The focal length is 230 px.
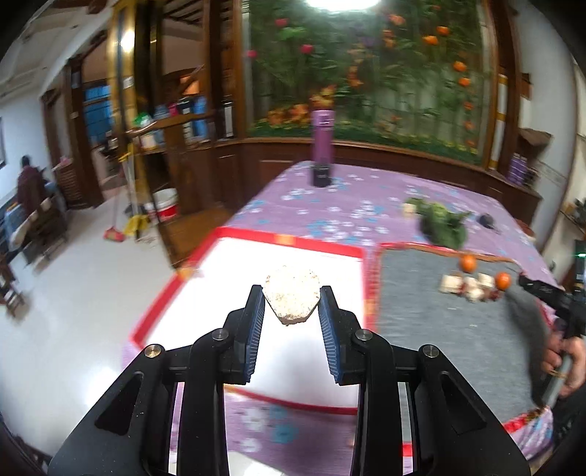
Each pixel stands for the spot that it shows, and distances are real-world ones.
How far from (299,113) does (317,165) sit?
0.918m

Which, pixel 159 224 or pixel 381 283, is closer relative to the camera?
pixel 381 283

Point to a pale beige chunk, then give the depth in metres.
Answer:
(292, 298), 0.112 metres

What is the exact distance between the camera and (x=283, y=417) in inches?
6.69

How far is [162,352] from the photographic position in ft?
0.213

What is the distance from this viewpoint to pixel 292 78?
4.015 ft

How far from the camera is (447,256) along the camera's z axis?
366mm

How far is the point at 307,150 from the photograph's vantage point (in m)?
1.415

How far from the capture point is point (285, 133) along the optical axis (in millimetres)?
1427

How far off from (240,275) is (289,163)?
1.293m

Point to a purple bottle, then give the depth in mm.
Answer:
[322,147], 667 mm

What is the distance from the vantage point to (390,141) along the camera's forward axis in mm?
1294

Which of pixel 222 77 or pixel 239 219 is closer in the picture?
pixel 239 219

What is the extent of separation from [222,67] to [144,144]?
92.0cm

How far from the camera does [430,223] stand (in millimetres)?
400

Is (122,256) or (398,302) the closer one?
(398,302)

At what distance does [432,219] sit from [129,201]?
3337 mm

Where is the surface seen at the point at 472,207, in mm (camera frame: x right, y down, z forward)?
(602, -106, 560)

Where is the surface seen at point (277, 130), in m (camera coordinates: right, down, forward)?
(-0.091, -0.751, 1.431)
